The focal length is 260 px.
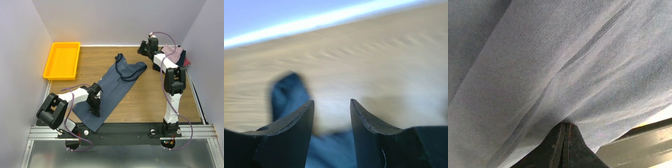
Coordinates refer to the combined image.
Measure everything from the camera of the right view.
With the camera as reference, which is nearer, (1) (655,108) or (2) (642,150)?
(1) (655,108)

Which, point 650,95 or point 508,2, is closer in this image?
point 508,2

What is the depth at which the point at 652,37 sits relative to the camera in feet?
0.372

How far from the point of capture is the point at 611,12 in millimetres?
94

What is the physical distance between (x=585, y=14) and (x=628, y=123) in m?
0.097

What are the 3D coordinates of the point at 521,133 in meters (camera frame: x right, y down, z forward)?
(-0.021, 0.027, 0.138)

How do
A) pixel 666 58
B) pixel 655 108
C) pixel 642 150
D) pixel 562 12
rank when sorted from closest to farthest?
pixel 562 12, pixel 666 58, pixel 655 108, pixel 642 150

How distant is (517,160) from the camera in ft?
0.519

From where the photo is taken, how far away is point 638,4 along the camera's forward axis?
9.6cm

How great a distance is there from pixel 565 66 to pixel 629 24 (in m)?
0.032

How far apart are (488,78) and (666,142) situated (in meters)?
0.201

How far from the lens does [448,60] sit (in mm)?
104

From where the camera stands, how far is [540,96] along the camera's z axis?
0.120m

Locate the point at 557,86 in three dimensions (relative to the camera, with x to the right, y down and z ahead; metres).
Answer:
(-0.001, 0.001, 0.118)

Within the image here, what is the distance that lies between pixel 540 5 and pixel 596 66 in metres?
0.041

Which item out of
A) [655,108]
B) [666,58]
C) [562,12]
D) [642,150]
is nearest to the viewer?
[562,12]

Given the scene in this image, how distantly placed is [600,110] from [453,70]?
7.6 centimetres

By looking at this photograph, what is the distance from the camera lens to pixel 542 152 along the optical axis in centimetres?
9.6

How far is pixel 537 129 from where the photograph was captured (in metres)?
0.143

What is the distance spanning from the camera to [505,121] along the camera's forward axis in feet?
0.420

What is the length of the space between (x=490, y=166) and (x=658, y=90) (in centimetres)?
11.1

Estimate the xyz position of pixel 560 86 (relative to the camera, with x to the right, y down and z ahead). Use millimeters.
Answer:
(1, 1, 118)

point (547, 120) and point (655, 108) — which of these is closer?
point (547, 120)
